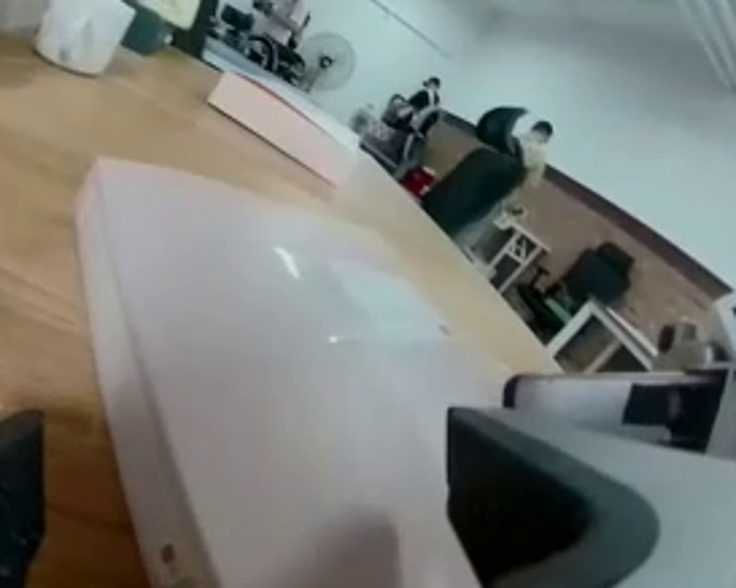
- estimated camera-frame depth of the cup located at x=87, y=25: 1 foot
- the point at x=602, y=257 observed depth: 11 feet
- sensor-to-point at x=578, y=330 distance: 9 feet
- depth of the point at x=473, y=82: 17 feet
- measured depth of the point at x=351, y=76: 17 feet
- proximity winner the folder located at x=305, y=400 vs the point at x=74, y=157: the folder located at x=305, y=400
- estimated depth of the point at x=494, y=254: 13 feet
